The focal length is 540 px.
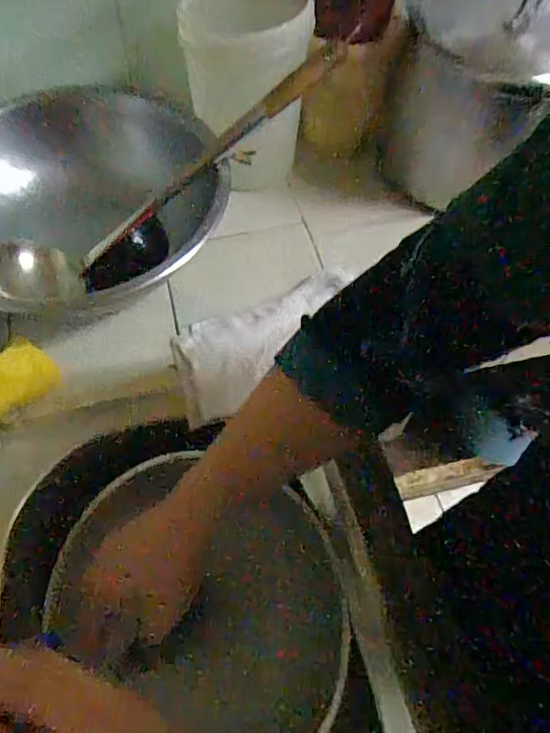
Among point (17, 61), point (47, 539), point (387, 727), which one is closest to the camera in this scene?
point (387, 727)

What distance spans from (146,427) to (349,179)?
42.8cm

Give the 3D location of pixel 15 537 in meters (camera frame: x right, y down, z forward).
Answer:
(-0.257, 0.165, 0.522)

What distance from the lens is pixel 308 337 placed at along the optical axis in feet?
1.376

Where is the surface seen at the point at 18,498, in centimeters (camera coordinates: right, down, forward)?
(-26.1, 13.1, 53.5)

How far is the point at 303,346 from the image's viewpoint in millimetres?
423

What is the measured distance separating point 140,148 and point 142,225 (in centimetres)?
19.9

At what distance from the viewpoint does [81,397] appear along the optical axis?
577 mm

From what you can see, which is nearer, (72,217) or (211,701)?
(211,701)

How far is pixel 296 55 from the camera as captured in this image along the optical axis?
598mm

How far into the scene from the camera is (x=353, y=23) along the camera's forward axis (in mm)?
638

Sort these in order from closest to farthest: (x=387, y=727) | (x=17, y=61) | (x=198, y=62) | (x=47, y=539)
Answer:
(x=387, y=727) → (x=47, y=539) → (x=198, y=62) → (x=17, y=61)

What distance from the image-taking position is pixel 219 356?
60.6 centimetres

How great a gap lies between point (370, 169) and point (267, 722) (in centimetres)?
62.6

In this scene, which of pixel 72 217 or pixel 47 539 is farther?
pixel 72 217

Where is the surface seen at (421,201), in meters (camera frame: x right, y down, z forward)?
(0.203, -0.236, 0.764)

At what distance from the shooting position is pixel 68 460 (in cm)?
56.1

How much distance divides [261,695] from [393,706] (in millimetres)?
110

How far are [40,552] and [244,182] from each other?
517 mm

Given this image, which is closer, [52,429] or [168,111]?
[52,429]

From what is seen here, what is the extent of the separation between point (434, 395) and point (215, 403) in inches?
9.62

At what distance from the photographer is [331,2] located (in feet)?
1.942

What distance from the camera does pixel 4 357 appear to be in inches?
22.17
